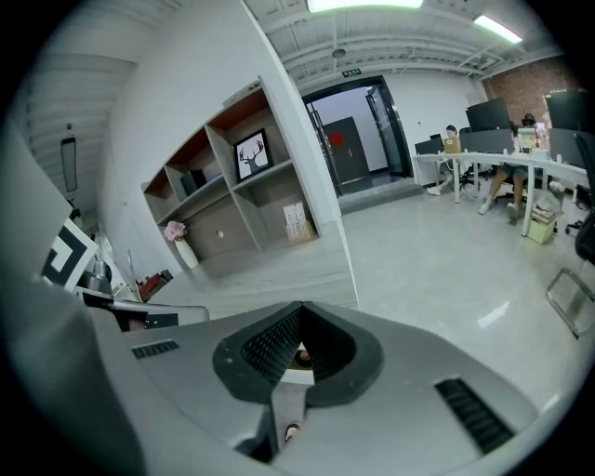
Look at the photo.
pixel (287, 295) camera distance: 29 centimeters
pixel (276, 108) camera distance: 35 centimeters
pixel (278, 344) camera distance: 7 centimeters
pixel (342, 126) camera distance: 322 centimeters
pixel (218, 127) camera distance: 44 centimeters
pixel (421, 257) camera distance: 106 centimeters
